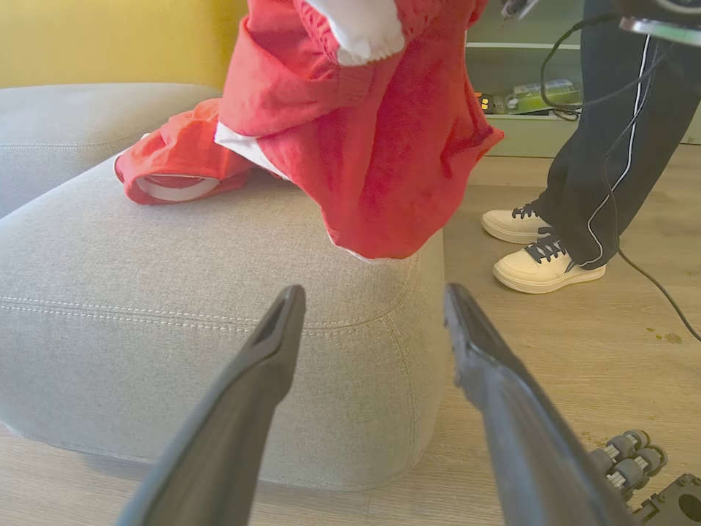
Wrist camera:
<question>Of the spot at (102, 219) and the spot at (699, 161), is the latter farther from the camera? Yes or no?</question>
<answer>yes</answer>
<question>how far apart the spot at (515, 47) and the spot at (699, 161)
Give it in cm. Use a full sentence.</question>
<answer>The spot at (699, 161) lies at a distance from the spot at (515, 47) of about 94.8 cm.</answer>
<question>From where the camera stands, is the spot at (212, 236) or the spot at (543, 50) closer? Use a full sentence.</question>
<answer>For the spot at (212, 236) versus the spot at (543, 50), closer to the camera is the spot at (212, 236).</answer>
